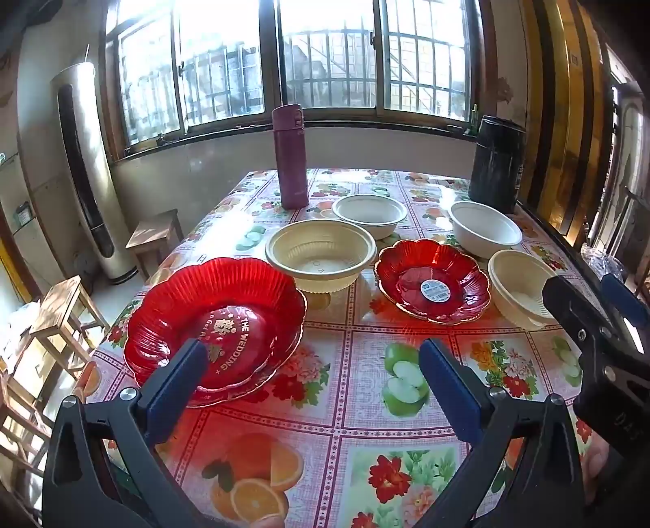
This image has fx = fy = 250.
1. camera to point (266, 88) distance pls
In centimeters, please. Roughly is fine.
Point (266, 88) is at a depth of 120 cm.
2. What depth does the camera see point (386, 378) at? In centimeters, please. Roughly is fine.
Measured from the camera, point (386, 378) is 22 cm away.
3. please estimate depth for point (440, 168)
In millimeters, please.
Point (440, 168) lies at roughly 1217 mm from the camera.
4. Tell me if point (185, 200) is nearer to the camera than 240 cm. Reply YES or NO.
YES
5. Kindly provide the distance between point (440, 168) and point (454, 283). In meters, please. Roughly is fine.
The vector from point (440, 168) to point (454, 283) has a length of 1.20 m.
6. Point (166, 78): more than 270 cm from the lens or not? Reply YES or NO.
NO
